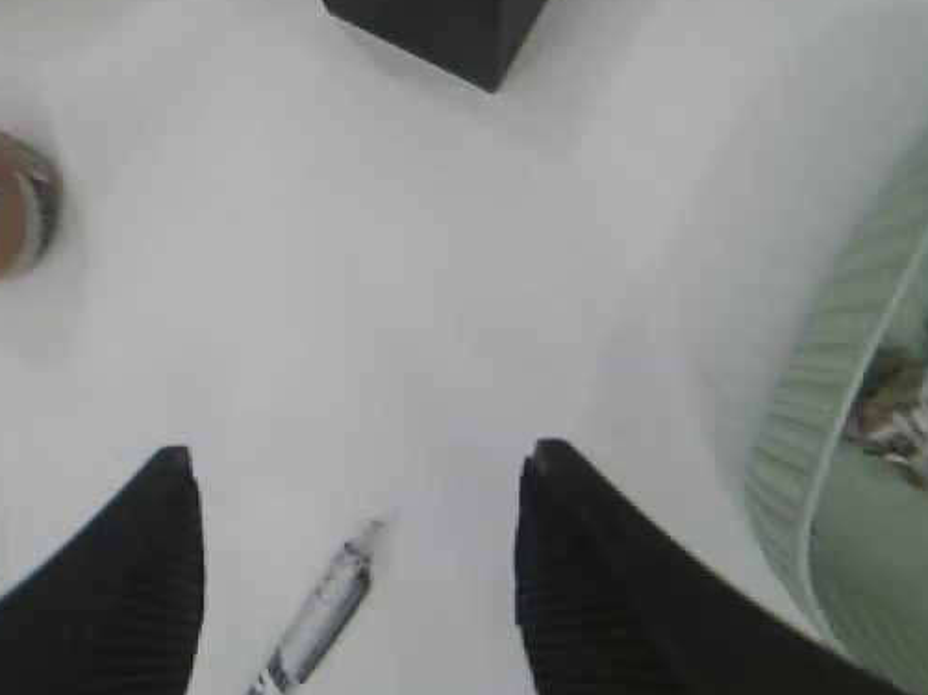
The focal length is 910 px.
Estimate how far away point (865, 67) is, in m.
0.302
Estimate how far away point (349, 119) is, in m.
0.324
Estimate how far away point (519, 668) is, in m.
0.308
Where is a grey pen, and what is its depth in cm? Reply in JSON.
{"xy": [306, 636], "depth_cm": 31.4}
